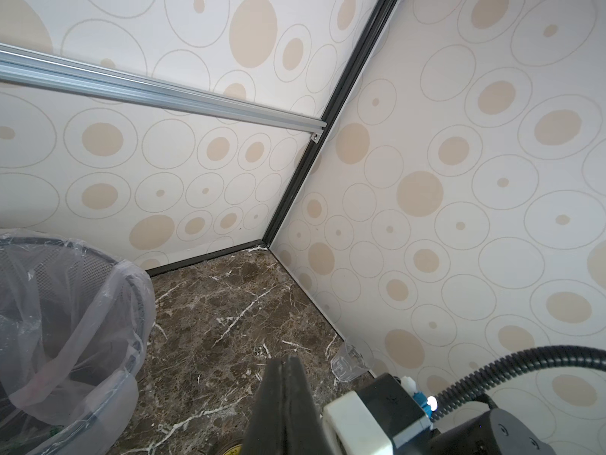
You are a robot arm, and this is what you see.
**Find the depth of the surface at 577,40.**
47.4 centimeters

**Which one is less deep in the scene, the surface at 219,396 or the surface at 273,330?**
the surface at 219,396

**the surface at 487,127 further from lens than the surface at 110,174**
yes

